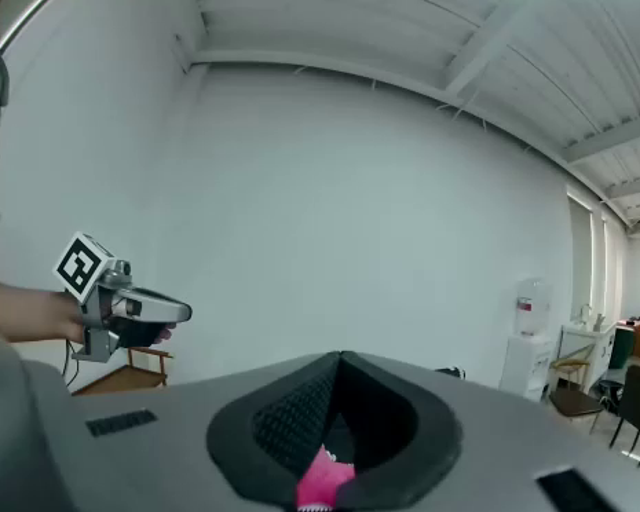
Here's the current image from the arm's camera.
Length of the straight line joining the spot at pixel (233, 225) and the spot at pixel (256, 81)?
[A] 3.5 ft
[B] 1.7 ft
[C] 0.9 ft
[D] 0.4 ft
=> A
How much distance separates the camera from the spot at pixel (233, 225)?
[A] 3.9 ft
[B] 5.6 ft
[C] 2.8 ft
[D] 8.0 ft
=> A
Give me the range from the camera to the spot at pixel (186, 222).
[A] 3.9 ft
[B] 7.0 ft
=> A
